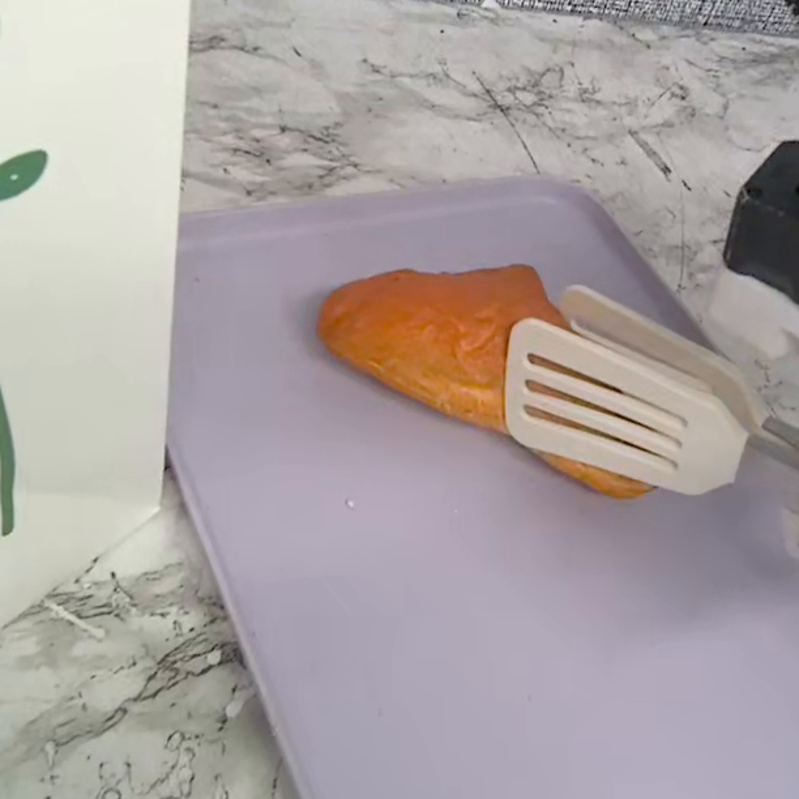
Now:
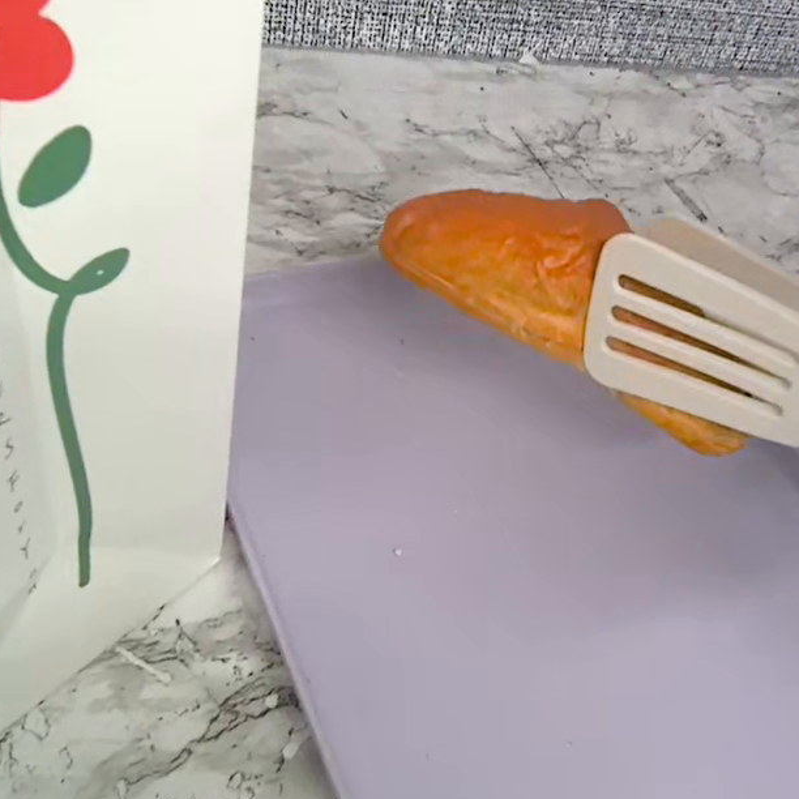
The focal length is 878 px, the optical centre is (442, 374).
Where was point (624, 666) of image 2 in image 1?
[583, 620]
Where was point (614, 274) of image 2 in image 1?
moved
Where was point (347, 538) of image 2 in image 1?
[297, 488]
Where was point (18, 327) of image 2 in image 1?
out of view
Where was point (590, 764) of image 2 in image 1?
[548, 720]
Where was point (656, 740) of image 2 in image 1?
[614, 696]
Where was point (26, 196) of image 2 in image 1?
out of view
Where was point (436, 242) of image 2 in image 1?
moved
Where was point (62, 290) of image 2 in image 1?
out of view
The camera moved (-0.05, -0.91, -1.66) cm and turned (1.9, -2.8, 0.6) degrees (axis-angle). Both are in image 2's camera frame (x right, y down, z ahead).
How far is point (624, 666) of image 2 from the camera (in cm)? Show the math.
Same point in image 1: (583, 620)
Lens distortion: small, but non-square pixels can throw off triangulation
Estimated depth ≈ 33.9 cm
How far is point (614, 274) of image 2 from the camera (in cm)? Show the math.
Same point in image 1: it moved, so can't triangulate
Estimated depth ≈ 28.9 cm
